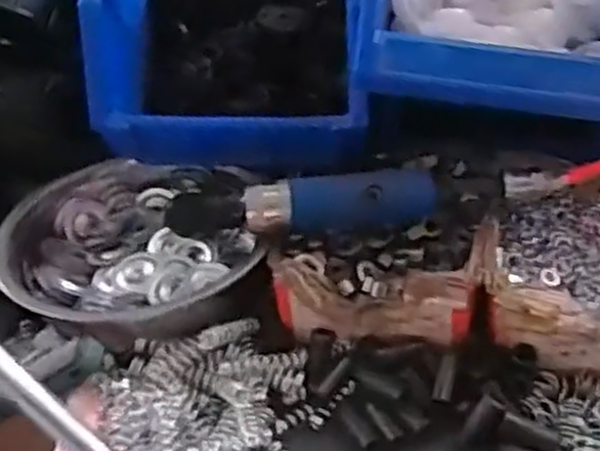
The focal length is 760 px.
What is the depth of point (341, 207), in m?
0.496
